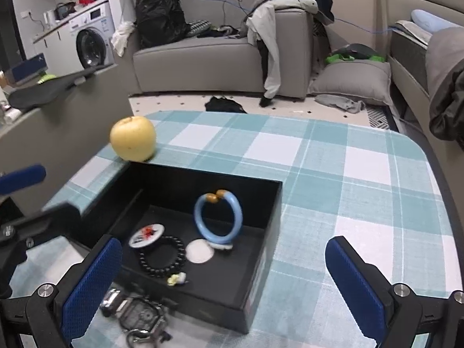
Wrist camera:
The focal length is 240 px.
How much is the width of the white disc at (199,251)? A rough figure will do.
0.03m
Which sits further from the lens, the white disc at (199,251) or the table at (356,169)?
The table
